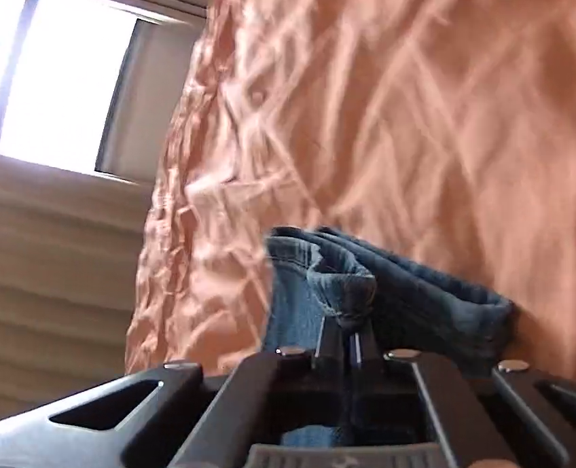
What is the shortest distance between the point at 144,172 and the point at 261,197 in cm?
147.7

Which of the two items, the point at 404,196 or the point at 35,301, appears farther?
the point at 35,301

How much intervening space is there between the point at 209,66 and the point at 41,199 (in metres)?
1.045

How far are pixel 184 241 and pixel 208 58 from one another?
331 millimetres

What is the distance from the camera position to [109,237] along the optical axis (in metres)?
1.662

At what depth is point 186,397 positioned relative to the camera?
0.081 metres

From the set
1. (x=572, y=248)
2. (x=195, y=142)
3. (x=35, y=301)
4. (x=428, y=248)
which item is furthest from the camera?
(x=35, y=301)

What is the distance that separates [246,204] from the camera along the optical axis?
0.425 meters

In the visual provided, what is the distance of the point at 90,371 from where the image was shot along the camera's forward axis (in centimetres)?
174.5

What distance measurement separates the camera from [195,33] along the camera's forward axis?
1640mm

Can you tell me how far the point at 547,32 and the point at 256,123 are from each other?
32.9 cm

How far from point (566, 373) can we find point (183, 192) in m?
0.630

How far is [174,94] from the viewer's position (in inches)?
69.05

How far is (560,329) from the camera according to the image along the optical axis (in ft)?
0.421

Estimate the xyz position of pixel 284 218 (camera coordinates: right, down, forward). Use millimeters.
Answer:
(-2, -11, 349)

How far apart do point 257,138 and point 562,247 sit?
33.5 centimetres

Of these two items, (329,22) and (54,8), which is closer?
(329,22)

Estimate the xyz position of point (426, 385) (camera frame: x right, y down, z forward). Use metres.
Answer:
(0.023, 0.026, 0.081)

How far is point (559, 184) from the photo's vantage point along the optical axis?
0.138 m

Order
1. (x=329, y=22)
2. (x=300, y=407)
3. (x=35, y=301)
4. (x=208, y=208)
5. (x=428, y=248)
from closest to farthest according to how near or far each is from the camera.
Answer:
(x=300, y=407)
(x=428, y=248)
(x=329, y=22)
(x=208, y=208)
(x=35, y=301)

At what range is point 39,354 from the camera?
1679mm

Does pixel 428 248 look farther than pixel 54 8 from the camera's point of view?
No

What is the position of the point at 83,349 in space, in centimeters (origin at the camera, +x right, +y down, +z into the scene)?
(-74.7, 42.0, 172.0)
